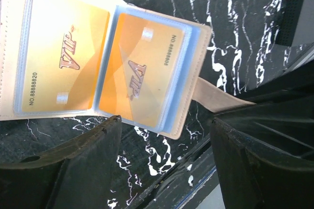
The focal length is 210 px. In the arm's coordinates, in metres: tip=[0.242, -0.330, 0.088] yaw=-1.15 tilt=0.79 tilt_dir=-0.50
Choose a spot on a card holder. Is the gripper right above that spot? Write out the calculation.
Card holder: pixel (5, 74)
Going straight down, the gripper lands at: (136, 101)
Gap right in the picture ≈ -0.082 m
Gap up in the picture ≈ 0.035 m
Picture right, in the arm's axes = (cos(yaw), sin(yaw)) = (cos(-1.15), sin(-1.15)) = (0.408, -0.913)
Picture up, in the arm's axes = (-sin(yaw), cos(yaw)) = (0.913, 0.408)
Move = gap right × picture right + gap up × picture up = -0.082 × (0.408, -0.913) + 0.035 × (0.913, 0.408) = (-0.002, 0.089) m
Goal = tip + move = (0.242, -0.330) + (-0.002, 0.089) = (0.240, -0.241) m
Distance to move = √((-0.002)² + 0.089²) = 0.089 m
Lined up (within 0.02 m)? 0.089 ≥ 0.02, so no
